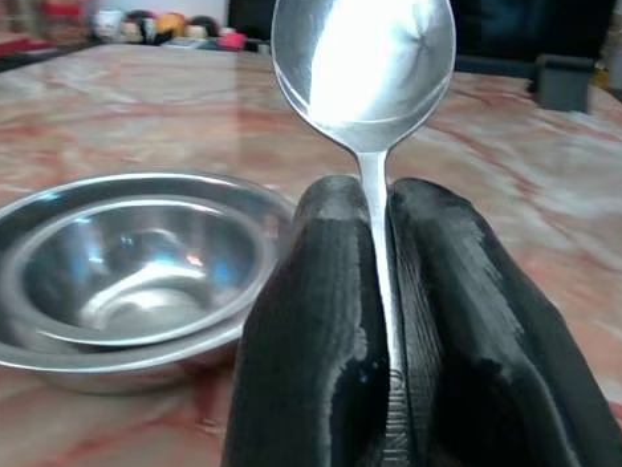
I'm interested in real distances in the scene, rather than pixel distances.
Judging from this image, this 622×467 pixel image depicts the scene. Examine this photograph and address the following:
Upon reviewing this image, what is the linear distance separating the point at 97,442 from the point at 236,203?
0.117 m

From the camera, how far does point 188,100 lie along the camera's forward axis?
608 mm

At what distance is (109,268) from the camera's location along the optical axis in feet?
0.823

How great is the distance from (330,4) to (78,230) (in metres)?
0.174

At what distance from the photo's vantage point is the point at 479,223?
0.077m

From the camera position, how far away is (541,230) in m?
0.368

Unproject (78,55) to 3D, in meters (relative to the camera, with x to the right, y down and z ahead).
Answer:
(-0.365, -0.280, 0.842)

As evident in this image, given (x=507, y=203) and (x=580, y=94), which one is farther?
(x=580, y=94)

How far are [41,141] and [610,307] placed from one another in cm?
45.9

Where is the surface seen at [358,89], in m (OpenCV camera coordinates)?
(0.010, -0.032, 0.119)

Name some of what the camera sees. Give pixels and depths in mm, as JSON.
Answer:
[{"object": "spoon", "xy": [366, 37], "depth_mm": 118}]

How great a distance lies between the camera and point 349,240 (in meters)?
0.074

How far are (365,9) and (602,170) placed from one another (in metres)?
0.438

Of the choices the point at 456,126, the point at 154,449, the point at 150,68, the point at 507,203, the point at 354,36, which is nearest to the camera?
the point at 354,36

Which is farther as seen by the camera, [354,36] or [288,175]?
[288,175]

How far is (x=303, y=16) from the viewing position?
12.0cm

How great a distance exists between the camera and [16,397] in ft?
0.694

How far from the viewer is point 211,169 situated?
1.399 feet
